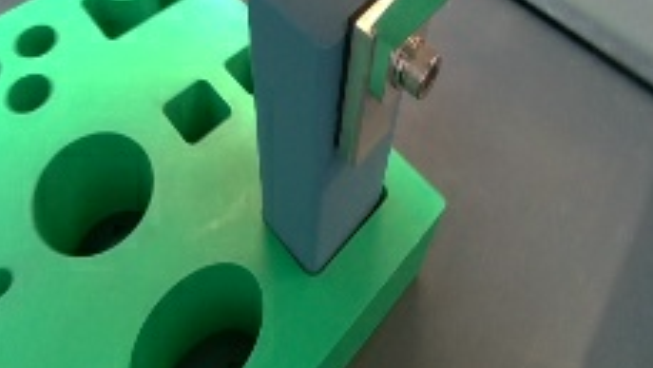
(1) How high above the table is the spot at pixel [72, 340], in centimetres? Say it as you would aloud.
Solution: Five centimetres.
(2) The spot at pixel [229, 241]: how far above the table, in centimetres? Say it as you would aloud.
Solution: Five centimetres.
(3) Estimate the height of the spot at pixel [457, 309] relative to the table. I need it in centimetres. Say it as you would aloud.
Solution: Zero centimetres.
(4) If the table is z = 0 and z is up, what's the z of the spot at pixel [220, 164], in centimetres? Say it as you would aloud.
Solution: Five centimetres.
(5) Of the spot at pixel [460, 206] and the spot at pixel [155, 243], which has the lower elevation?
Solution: The spot at pixel [460, 206].
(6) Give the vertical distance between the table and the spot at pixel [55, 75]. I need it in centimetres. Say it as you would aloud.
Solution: Five centimetres.
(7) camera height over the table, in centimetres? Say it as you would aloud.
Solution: Twenty-one centimetres.
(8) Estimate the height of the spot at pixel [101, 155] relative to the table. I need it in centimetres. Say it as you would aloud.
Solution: Four centimetres.
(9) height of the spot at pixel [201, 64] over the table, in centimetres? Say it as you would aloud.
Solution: Five centimetres.
